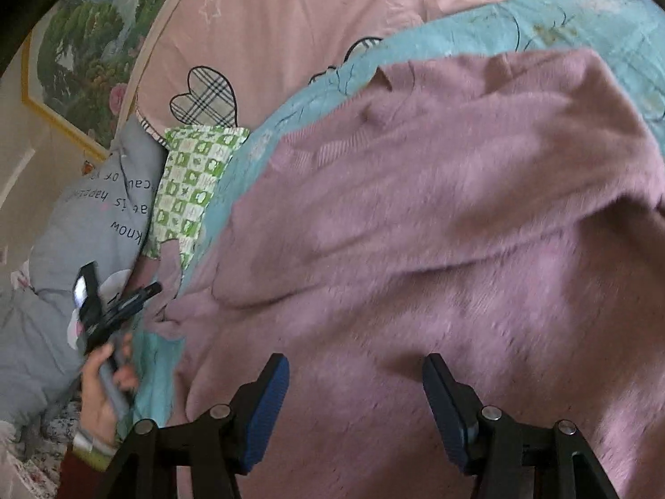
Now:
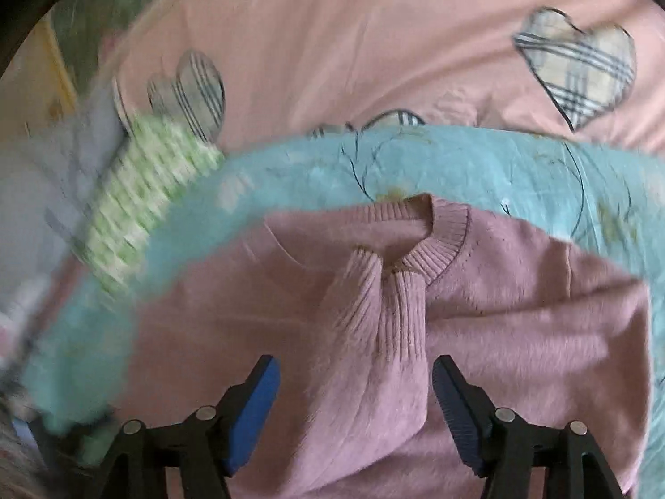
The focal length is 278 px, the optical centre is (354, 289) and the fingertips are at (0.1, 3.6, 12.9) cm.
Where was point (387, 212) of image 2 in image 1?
[360, 95]
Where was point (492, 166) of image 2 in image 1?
[436, 39]
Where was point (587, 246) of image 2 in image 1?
[528, 50]
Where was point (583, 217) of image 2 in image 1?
[522, 38]
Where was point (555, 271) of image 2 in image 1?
[497, 70]
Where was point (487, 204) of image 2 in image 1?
[430, 58]
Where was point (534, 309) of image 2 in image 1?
[482, 94]
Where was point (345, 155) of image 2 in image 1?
[332, 84]
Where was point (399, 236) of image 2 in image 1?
[368, 102]
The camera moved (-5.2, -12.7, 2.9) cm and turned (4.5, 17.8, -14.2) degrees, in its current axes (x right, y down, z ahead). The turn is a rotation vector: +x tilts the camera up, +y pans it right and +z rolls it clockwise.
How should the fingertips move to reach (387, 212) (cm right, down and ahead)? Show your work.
In image 1: (360, 95)
Lens distortion: too large to triangulate
Estimated depth ~ 23.4 cm
Right of the camera = (x - centre x) * depth / focal length = (387 - 354) * 23.4 / 278 = 2.8 cm
Down from the camera = (y - centre y) * depth / focal length = (212 - 289) * 23.4 / 278 = -6.5 cm
From the fingertips = (right, down, depth) - fingertips = (2.8, -6.5, 23.4) - (0.1, 3.6, 12.9) = (2.7, -10.1, 10.5) cm
Between the fingers? no
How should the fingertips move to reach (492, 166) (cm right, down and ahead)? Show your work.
In image 1: (436, 39)
Lens distortion: too large to triangulate
Estimated depth ~ 23.9 cm
Right of the camera ~ 14.2 cm
Down from the camera ~ -12.6 cm
From the fingertips = (right, down, depth) - fingertips = (14.2, -12.6, 23.9) - (0.1, 3.6, 12.9) = (14.1, -16.2, 11.0) cm
Between the fingers? no
